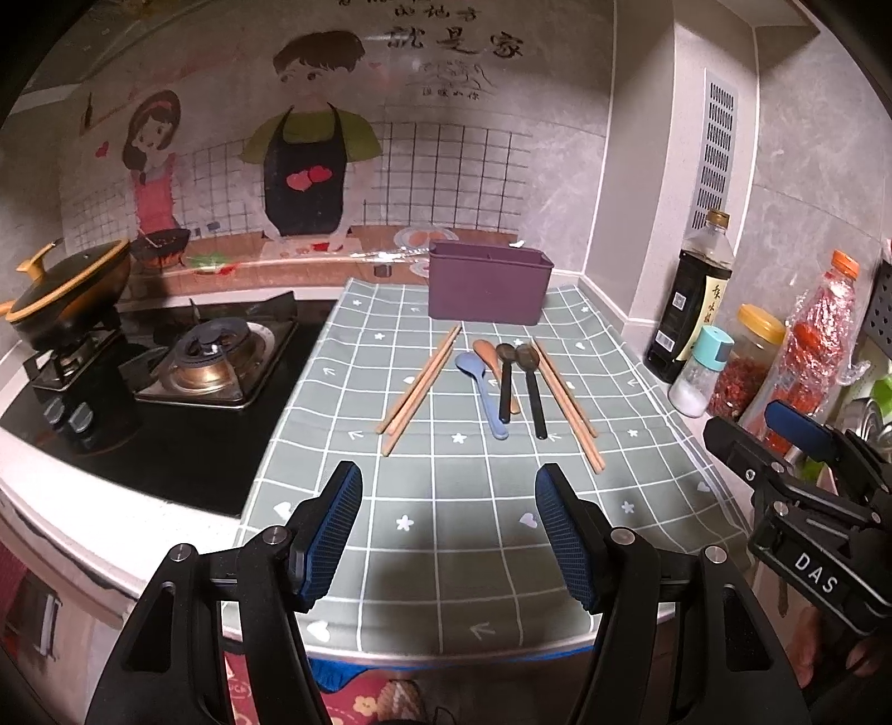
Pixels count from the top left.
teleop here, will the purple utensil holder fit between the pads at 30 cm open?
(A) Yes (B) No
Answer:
A
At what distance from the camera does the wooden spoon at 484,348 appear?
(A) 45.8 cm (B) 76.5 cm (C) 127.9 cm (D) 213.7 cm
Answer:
A
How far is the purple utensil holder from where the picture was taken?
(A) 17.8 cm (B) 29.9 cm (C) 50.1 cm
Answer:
C
